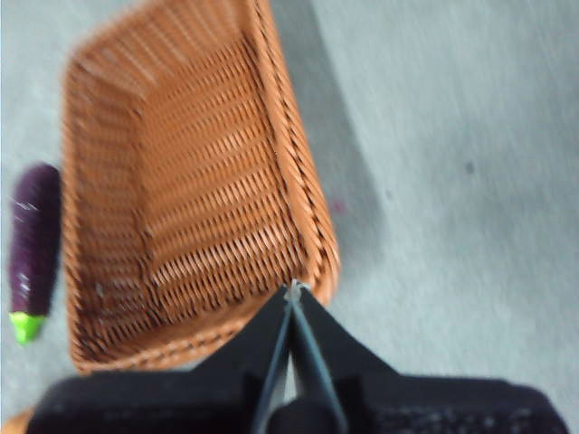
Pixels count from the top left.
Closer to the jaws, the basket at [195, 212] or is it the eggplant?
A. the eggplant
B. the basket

B

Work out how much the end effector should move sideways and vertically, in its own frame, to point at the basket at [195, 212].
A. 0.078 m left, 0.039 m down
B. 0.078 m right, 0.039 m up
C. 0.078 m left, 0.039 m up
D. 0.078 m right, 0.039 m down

A

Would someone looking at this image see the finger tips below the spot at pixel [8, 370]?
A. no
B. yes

A

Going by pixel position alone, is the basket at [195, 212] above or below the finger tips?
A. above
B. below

A

